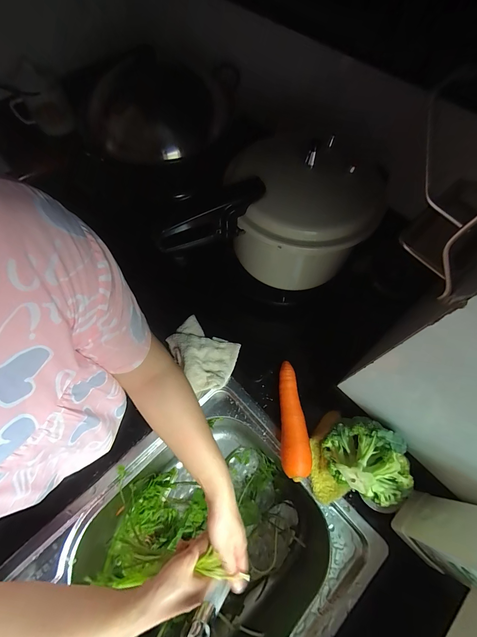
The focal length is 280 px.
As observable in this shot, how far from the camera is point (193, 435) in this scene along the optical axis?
392 millimetres

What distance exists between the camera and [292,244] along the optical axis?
16.56 inches

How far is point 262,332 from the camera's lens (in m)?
0.67

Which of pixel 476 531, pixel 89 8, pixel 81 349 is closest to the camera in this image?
pixel 81 349

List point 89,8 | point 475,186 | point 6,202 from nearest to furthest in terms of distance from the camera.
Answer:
point 6,202 < point 475,186 < point 89,8

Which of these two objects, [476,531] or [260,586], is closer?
[476,531]

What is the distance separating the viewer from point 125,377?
385mm

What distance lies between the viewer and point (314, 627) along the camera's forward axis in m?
0.43

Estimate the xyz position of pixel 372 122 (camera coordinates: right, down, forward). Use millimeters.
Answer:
(317, -465, 662)

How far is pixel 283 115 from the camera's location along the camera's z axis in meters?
0.80

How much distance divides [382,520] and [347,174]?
0.58m

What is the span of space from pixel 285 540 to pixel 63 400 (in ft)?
1.84

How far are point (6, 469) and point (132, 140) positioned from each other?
68.8cm

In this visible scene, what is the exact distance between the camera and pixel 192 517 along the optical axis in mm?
619

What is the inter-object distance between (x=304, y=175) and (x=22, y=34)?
3.229 ft

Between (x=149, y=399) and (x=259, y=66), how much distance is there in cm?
83.4

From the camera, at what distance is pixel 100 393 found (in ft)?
1.15

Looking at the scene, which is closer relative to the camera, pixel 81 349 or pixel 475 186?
pixel 81 349

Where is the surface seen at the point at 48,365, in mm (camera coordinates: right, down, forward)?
(-167, 42, 246)

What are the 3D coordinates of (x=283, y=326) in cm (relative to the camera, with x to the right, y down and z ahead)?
(10.2, 1.8, 63.3)

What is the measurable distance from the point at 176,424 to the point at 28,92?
1.12 m

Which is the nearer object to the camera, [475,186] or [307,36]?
[475,186]

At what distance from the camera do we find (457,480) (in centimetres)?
38.3
